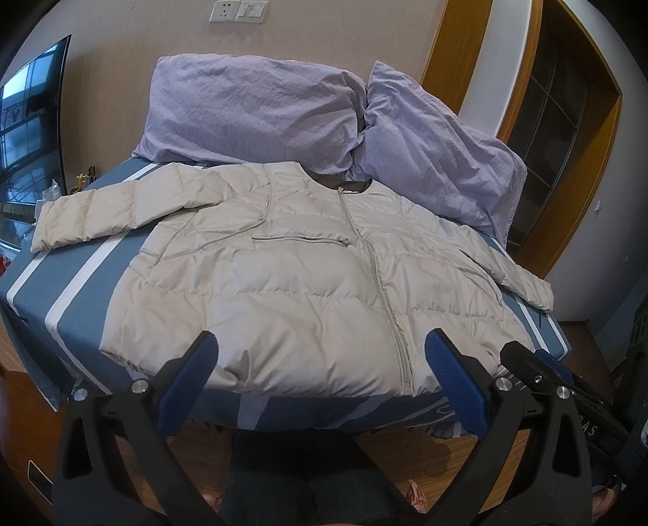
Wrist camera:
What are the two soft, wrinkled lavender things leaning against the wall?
Pillows

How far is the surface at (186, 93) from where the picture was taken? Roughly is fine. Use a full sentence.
In camera coordinates, the surface at (186, 93) has a depth of 454 mm.

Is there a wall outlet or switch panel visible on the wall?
Yes, near the top.

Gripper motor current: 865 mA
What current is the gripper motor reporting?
865 mA

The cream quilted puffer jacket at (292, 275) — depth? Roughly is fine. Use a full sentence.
Looking through the camera, the cream quilted puffer jacket at (292, 275) is about 251 mm away.

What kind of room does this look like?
It looks like a bedroom with a wooden floor.

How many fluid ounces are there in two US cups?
16 fluid ounces

